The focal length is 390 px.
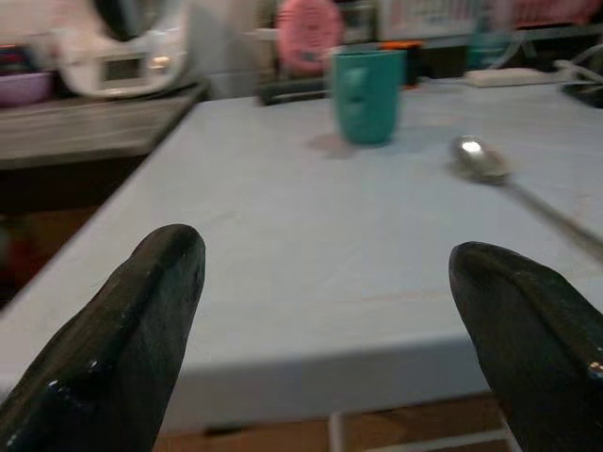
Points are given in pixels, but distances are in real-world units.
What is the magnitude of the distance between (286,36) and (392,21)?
24.6 centimetres

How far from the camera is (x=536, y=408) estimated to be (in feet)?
0.220

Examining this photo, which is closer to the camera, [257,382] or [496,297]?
[496,297]

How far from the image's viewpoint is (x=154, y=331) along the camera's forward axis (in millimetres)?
69

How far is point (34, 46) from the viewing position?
1039 mm

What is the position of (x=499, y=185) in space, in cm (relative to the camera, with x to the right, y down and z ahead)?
(16.0, -3.1, 30.7)

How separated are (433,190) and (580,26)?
84.3 centimetres

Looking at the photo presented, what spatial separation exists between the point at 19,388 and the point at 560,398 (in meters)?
0.084

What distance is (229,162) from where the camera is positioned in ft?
1.374

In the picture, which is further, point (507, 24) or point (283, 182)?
point (507, 24)

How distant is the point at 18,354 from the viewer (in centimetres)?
17.7

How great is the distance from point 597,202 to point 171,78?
83.4 centimetres

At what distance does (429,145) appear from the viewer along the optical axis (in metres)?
0.419

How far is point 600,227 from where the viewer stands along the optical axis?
0.793ft

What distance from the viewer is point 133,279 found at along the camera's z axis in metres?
0.070

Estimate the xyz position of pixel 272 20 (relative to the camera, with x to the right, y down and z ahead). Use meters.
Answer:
(-0.077, -0.497, 0.916)

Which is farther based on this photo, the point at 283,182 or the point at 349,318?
the point at 283,182

